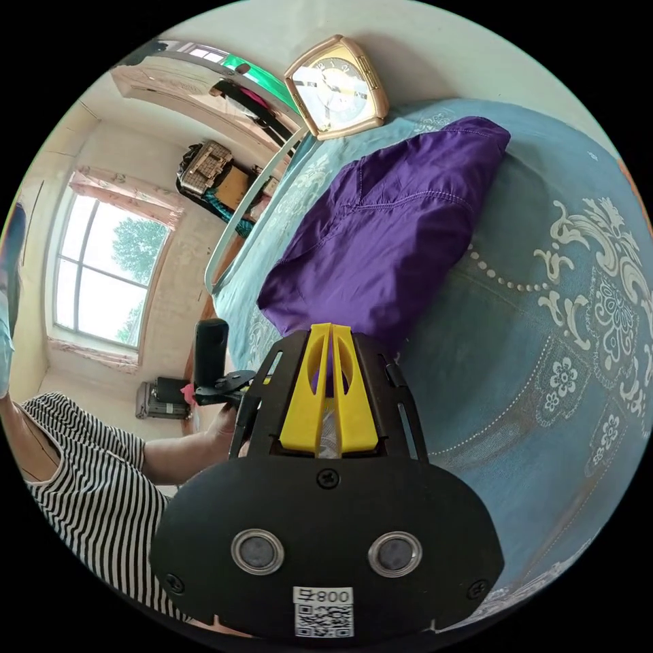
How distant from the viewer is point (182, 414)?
2986 mm

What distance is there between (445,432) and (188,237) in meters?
3.265

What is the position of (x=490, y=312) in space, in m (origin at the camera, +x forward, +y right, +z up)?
(0.173, 0.187, 0.024)

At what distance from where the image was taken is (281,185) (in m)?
0.679

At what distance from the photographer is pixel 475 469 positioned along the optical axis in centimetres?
13.9

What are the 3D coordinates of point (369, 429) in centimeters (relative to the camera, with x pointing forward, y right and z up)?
(6.5, 1.5, -3.6)

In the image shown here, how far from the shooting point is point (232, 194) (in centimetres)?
169.4

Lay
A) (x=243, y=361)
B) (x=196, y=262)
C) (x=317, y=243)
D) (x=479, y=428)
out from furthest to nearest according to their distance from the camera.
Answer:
(x=196, y=262) > (x=243, y=361) > (x=317, y=243) > (x=479, y=428)

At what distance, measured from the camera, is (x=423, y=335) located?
224mm

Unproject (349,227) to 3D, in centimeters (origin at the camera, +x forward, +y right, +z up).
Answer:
(30.9, 4.0, 18.9)

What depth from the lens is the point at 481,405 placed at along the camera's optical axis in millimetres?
159

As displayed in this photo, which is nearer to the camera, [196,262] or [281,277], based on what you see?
[281,277]

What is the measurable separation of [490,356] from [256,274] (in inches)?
24.01

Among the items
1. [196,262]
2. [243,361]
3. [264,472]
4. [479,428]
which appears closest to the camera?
[264,472]

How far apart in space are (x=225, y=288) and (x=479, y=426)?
89.4 cm

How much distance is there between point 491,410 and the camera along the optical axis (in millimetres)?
150

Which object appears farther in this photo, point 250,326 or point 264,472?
point 250,326

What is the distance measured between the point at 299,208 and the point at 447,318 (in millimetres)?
530

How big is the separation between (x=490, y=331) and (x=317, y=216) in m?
0.394

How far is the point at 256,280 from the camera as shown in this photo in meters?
0.561

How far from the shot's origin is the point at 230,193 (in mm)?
1664

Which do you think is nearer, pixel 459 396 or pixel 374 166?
pixel 459 396

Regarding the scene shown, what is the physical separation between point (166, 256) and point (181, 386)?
2.494 m
